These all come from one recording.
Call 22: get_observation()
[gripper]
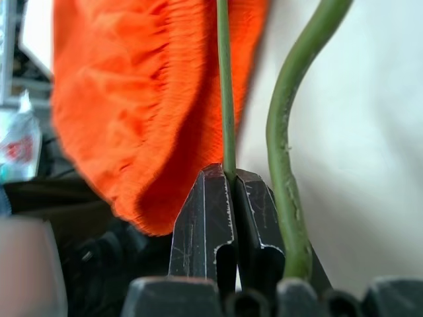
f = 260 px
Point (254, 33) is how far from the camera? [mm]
125 millimetres
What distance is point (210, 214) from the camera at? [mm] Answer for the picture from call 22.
63 millimetres
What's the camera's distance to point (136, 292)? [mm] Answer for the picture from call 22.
47 millimetres
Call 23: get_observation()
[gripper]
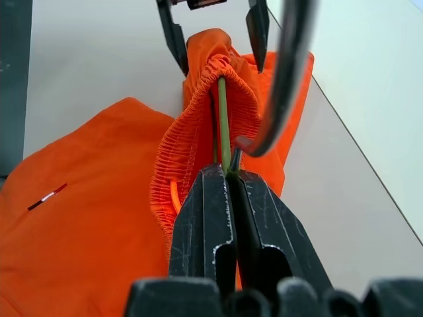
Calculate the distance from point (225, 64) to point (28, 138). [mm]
273 millimetres
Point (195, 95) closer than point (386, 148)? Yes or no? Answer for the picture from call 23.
yes
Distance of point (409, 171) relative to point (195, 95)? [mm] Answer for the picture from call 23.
338 millimetres
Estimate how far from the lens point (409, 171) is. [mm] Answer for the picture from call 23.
334 millimetres
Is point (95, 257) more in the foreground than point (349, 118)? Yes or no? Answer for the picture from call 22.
no
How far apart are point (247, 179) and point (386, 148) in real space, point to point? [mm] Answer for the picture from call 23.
354 millimetres
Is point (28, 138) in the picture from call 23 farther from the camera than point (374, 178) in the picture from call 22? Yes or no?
yes
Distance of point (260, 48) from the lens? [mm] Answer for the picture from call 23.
227 millimetres
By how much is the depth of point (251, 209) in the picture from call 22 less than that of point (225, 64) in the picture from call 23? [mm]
70 millimetres
